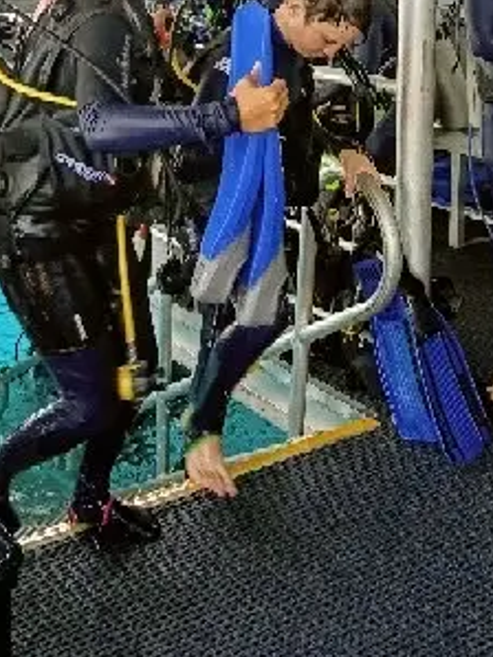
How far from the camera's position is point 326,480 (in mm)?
2951

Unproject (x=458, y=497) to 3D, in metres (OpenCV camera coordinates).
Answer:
(0.55, 0.44, 2.87)

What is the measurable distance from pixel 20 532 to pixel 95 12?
1.29m

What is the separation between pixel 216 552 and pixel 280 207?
0.84m

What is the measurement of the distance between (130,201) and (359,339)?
1598mm

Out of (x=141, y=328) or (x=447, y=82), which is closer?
(x=141, y=328)

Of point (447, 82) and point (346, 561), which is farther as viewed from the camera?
point (447, 82)

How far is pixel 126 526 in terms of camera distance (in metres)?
2.70

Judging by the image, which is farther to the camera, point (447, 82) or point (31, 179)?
point (447, 82)

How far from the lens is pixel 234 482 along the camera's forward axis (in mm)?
2916

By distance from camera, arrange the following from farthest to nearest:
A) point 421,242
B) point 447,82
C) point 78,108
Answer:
point 447,82
point 421,242
point 78,108

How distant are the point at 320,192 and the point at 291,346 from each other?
453mm

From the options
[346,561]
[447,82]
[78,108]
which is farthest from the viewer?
[447,82]

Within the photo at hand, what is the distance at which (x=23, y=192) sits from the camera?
2.29 metres

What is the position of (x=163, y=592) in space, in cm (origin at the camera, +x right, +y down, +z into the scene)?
(-18, 57, 254)

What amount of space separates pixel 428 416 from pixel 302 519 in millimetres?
520

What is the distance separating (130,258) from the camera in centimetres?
242

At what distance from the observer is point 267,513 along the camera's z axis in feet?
9.23

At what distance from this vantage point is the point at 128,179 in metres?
2.29

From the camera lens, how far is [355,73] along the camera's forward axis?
9.50 feet

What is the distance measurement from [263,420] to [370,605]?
1.98 meters

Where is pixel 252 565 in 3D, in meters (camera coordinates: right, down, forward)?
(0.02, 0.54, 2.62)

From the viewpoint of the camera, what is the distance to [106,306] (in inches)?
94.4
